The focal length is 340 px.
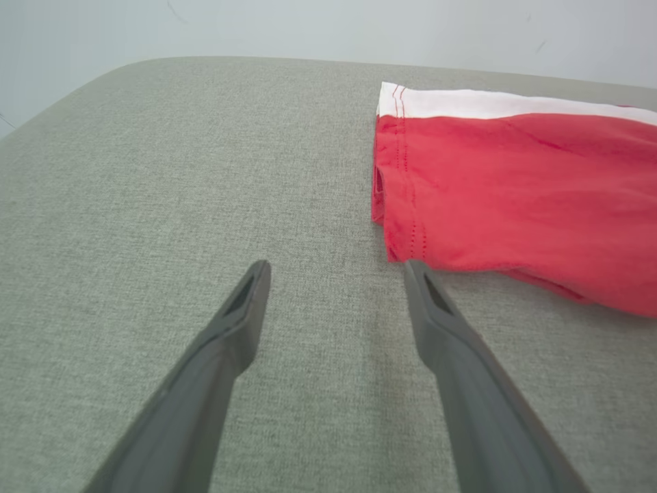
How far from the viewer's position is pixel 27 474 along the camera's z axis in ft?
0.377

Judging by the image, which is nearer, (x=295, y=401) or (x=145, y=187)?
(x=295, y=401)

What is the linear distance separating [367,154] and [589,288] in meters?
0.147

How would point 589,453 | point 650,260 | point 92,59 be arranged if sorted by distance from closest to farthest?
point 589,453
point 650,260
point 92,59

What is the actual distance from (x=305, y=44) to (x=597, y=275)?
22.47 inches

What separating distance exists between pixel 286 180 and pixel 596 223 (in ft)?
0.571

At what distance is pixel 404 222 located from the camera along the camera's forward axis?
0.545ft

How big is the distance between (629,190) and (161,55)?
2.275 ft

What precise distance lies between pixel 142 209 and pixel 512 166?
0.226 metres

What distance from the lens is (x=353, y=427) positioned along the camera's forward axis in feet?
0.406

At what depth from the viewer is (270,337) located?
14.4 centimetres

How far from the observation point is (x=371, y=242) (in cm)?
17.5

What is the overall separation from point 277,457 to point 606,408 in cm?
13.3

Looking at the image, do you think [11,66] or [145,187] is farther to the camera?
[11,66]

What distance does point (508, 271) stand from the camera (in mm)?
162

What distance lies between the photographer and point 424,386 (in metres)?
0.132

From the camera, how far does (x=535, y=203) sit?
17.9 cm

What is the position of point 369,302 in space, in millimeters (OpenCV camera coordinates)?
(19, 26, 154)

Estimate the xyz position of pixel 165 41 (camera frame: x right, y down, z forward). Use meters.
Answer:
(-0.282, -0.355, 0.576)

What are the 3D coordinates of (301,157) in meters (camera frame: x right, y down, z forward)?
(-0.018, -0.060, 0.224)

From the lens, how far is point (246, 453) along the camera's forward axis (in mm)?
119

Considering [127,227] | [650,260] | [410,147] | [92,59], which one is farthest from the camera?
[92,59]

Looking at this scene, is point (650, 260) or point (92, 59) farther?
point (92, 59)
